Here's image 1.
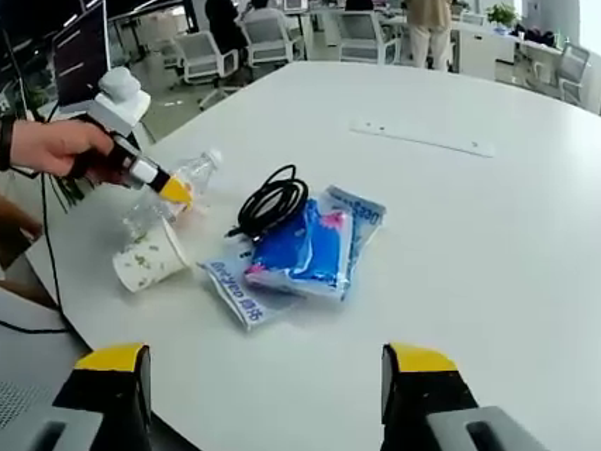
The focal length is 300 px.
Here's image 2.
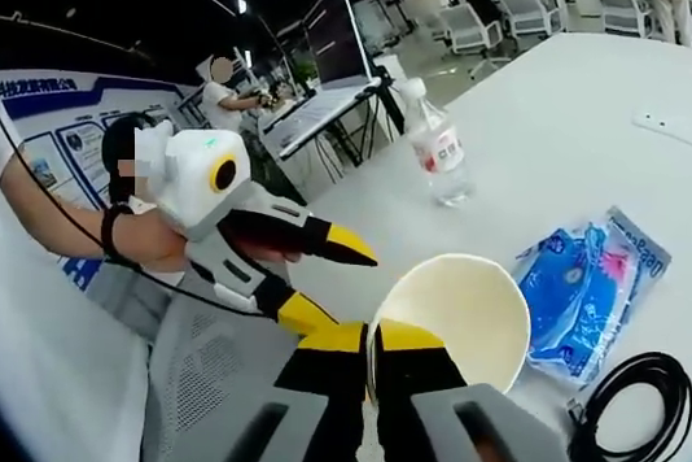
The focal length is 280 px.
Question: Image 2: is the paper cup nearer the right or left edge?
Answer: right

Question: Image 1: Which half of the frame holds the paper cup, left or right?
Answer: left

